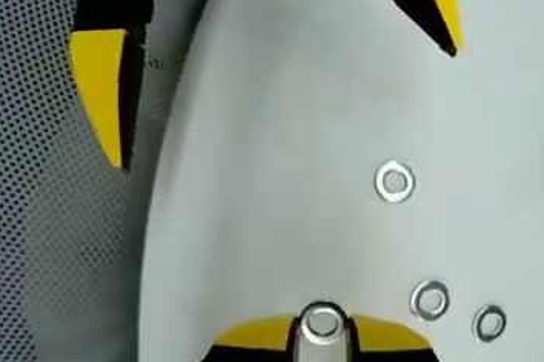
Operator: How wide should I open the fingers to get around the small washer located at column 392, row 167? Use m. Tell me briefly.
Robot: For the small washer located at column 392, row 167, the width is 0.02 meters.
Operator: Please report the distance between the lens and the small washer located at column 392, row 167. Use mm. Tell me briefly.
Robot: The depth of the small washer located at column 392, row 167 is 152 millimeters.
